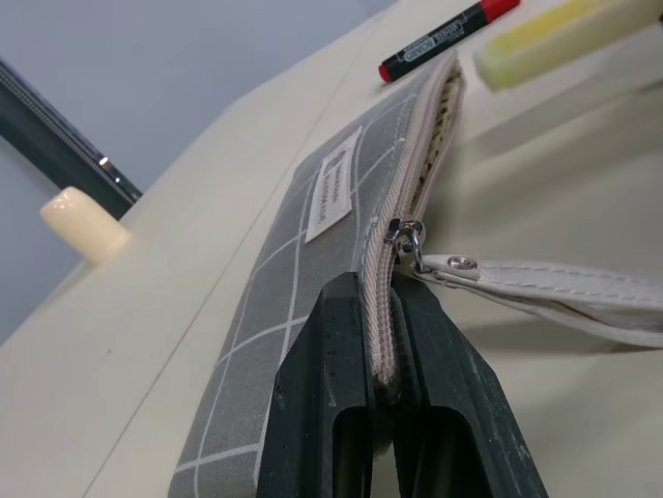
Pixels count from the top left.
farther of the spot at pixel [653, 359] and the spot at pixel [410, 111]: The spot at pixel [410, 111].
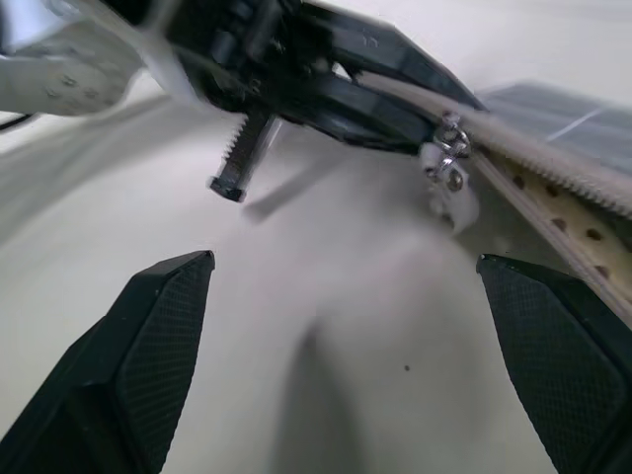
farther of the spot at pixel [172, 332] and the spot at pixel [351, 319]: The spot at pixel [351, 319].
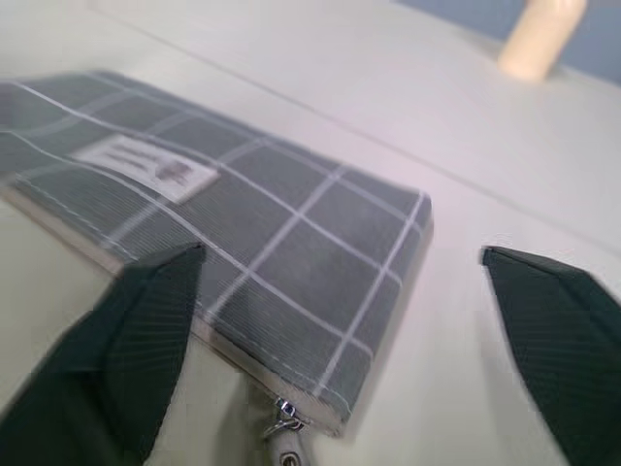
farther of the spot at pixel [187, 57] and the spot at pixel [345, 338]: The spot at pixel [187, 57].
